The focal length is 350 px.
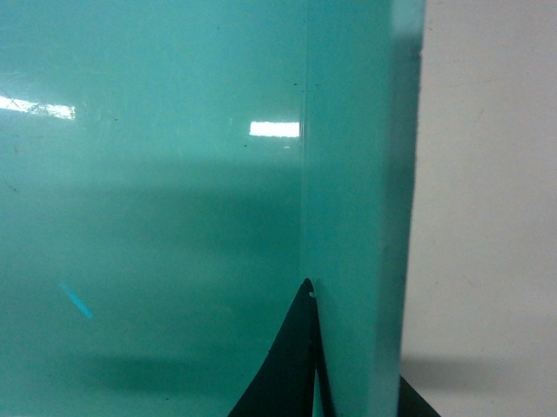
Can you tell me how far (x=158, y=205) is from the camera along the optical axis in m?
0.141

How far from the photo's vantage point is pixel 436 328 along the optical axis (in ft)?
0.464

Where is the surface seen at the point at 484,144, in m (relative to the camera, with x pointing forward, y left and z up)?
(0.133, -0.076, 0.027)

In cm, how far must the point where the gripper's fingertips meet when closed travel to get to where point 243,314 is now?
5.6

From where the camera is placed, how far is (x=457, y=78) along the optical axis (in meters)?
0.131

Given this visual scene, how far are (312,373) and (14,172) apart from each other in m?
0.138

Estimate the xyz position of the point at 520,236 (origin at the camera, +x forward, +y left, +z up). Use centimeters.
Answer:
(13.7, -9.3, -0.8)

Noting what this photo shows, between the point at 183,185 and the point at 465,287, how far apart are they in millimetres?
120

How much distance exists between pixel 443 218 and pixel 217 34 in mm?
112

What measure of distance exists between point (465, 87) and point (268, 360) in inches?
4.82

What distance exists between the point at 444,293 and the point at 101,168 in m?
0.146

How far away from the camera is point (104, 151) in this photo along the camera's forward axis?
0.137 meters

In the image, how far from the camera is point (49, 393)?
0.152 meters

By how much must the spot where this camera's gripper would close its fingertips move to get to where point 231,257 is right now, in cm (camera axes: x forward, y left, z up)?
(4.2, 3.1, 0.6)

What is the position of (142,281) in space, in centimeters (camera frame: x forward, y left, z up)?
(14.7, 6.0, -2.8)

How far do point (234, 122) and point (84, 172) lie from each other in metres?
0.063

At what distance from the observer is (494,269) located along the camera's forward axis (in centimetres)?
13.9

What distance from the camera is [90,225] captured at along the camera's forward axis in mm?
143

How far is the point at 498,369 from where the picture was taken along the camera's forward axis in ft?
0.470

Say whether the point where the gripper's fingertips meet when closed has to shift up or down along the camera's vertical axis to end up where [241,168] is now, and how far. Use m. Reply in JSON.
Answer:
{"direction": "up", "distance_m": 0.041}

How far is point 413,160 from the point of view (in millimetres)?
72

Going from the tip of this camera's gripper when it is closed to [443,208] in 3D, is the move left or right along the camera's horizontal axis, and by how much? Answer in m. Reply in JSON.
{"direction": "right", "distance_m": 0.053}
